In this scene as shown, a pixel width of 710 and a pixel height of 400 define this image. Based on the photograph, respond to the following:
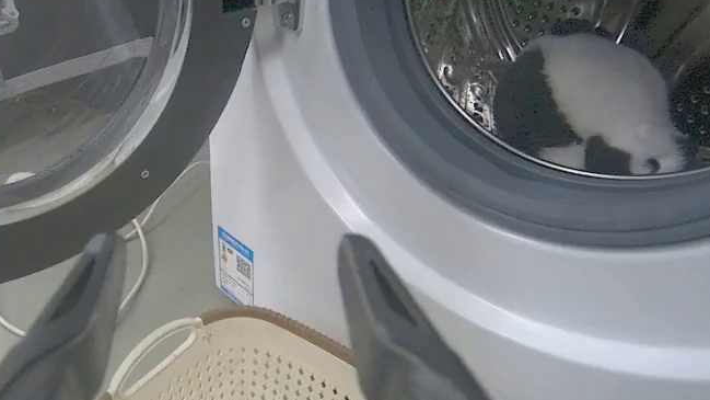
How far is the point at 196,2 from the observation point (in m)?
0.396

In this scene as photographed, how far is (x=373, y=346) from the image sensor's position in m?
0.090

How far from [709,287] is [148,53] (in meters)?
0.391

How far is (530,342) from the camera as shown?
42.6 centimetres

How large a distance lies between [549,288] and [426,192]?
0.113 metres

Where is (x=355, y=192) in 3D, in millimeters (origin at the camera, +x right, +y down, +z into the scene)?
(-2, -7, 508)

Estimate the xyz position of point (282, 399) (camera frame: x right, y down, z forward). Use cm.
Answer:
(-7.7, 21.5, 57.0)

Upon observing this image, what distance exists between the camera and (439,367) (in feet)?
0.270

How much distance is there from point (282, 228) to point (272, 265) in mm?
59

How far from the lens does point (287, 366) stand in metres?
0.548

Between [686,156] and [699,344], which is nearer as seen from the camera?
[699,344]

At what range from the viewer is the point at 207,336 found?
521mm

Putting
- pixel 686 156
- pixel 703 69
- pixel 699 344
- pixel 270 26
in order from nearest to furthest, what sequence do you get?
pixel 699 344, pixel 270 26, pixel 686 156, pixel 703 69

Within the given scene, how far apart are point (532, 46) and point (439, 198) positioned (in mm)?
236

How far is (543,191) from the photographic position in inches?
16.53

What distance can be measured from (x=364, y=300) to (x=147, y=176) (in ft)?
1.234

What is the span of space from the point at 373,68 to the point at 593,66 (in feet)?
0.788

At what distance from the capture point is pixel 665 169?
54.6cm

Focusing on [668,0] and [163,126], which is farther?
[668,0]

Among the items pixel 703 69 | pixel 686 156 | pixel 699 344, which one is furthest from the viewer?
pixel 703 69

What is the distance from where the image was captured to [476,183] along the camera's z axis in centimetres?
43.2

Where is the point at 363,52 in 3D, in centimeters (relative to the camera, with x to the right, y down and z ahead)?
(0.5, -11.7, 44.3)

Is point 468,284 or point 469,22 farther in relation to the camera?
point 469,22
